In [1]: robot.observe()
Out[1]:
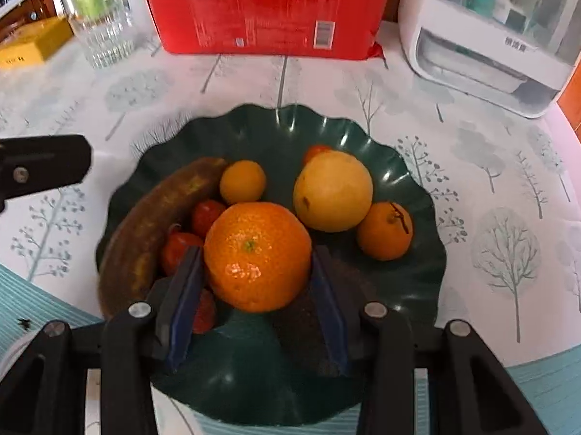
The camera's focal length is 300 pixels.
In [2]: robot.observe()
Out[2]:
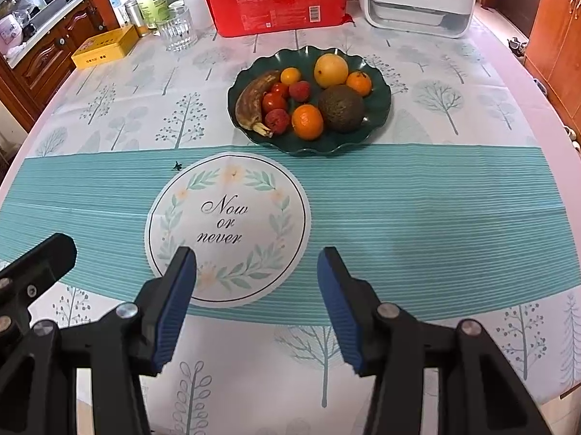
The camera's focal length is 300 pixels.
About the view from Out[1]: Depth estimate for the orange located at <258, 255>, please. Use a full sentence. The estimated depth of the orange located at <258, 255> from the camera is 4.0 inches.
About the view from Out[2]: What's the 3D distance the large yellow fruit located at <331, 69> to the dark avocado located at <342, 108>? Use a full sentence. The straight-line distance between the large yellow fruit located at <331, 69> and the dark avocado located at <342, 108> is 3.5 inches.
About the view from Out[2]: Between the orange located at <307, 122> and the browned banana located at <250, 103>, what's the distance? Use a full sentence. distance from the orange located at <307, 122> to the browned banana located at <250, 103> is roughly 3.3 inches
